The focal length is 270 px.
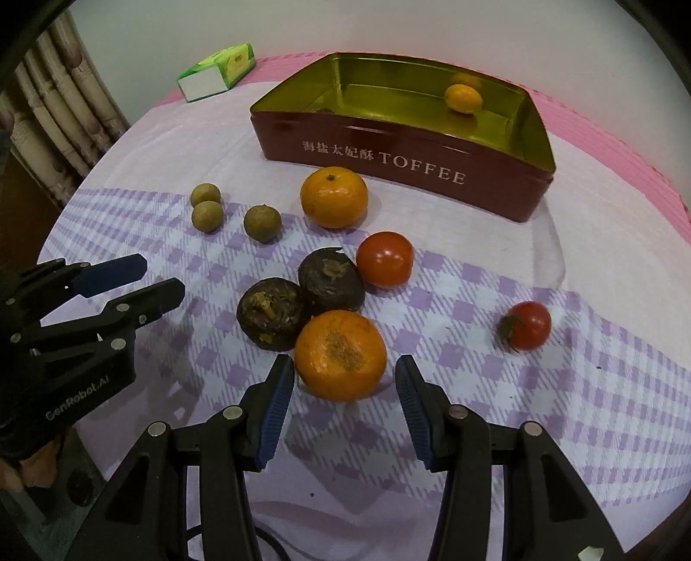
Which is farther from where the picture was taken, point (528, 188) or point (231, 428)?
point (528, 188)

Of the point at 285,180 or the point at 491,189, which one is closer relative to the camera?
the point at 491,189

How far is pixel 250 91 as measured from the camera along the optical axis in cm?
29.3

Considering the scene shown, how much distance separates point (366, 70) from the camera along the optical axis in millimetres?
236

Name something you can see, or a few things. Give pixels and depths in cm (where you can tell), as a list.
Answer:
- toffee tin [410, 160]: 15.9 cm
- tablecloth [562, 389]: 10.3 cm
- carton [216, 71]

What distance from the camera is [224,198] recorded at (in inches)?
7.70

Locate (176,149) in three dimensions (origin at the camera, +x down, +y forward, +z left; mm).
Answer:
(-183, 251, 213)

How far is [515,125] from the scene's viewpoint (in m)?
0.207

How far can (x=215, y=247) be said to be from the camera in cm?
17.4

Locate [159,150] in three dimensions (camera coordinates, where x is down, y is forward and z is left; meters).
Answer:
(-0.196, 0.261, 0.254)

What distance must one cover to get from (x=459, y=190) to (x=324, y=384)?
15.1 cm

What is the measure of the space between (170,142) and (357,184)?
31.0 cm

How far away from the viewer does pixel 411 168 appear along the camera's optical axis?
164mm

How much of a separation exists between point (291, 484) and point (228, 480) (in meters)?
0.084

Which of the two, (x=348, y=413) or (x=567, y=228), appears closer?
(x=348, y=413)

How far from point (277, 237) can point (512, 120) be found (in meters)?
0.290

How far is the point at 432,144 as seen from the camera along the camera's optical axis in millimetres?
140

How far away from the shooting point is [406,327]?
0.140m
